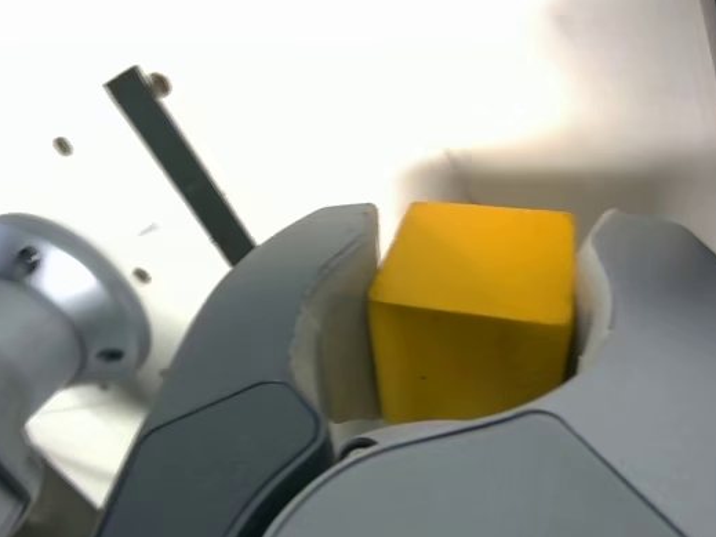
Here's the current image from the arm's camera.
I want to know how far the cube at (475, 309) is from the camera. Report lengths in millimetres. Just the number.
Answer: 101
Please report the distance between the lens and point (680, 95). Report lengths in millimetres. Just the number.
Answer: 144
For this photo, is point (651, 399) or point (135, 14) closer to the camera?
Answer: point (651, 399)
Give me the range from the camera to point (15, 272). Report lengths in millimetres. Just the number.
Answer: 258
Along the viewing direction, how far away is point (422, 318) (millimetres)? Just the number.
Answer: 105
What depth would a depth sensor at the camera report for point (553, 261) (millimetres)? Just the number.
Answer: 107
